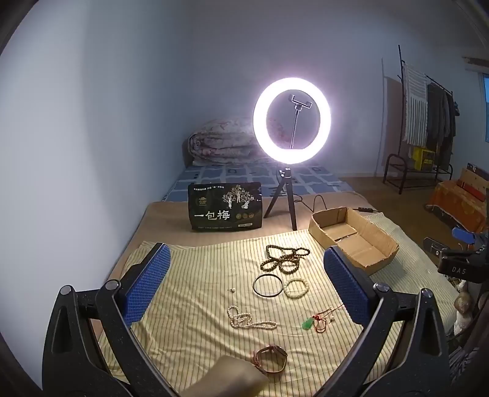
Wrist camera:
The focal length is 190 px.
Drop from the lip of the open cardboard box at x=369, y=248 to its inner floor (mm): 55
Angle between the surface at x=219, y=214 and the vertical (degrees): 23
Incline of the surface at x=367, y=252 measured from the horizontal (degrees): 4
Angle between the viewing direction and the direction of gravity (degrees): 65
